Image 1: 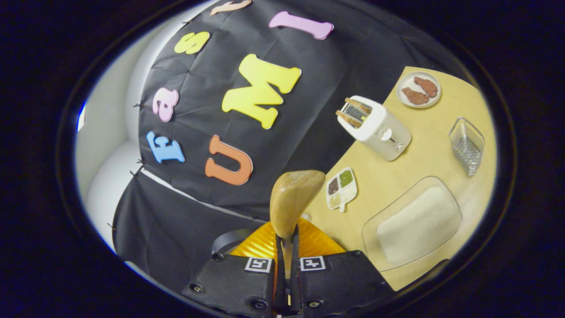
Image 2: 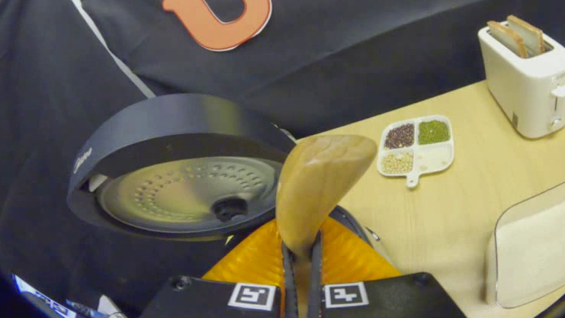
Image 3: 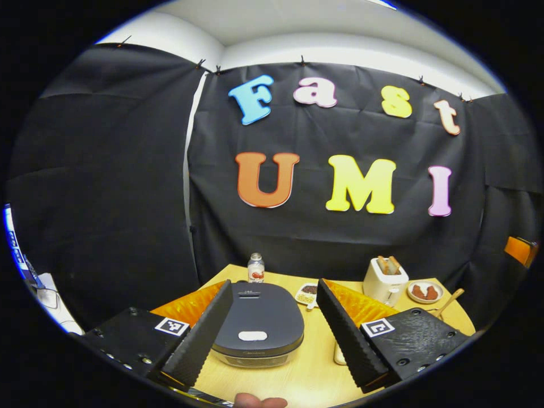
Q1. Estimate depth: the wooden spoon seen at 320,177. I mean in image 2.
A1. Approx. 9.0 cm.

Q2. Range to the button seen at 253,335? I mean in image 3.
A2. Approx. 23.0 cm.

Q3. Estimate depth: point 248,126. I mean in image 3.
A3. Approx. 88.4 cm.

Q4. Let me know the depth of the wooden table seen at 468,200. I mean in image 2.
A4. Approx. 32.1 cm.

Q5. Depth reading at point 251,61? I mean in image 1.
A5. Approx. 50.0 cm.

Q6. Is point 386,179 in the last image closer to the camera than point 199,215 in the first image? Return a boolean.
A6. True

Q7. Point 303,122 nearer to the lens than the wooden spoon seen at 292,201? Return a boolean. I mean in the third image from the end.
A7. False

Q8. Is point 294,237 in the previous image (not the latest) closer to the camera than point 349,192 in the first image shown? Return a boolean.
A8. True

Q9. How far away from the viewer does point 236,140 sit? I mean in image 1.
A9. Approx. 73.3 cm.

